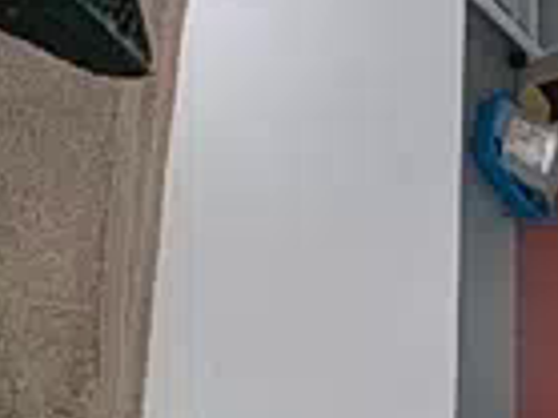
Query: Check: the spot at 182,211 nearer than 0.4 m to camera? Reply YES or NO.
Result: YES
Query: Which is nearest the camera out of the spot at 130,307 and the spot at 194,26?
Result: The spot at 130,307 is in front.
Query: Distance from the spot at 130,307 to the spot at 363,243?
Result: It's about 0.146 m.
Query: What is the depth value of the spot at 475,198?
Result: It's roughly 2.115 m from the lens.
Query: Say which is nearer to the lens: the spot at 363,243 or the spot at 555,138.
Result: Closer: the spot at 363,243
Query: the depth at the spot at 423,407?
Result: Roughly 0.421 m.
Query: If you measured straight from the spot at 182,211 to the spot at 423,407 with a ruler, what would you get?
Result: ~0.162 m
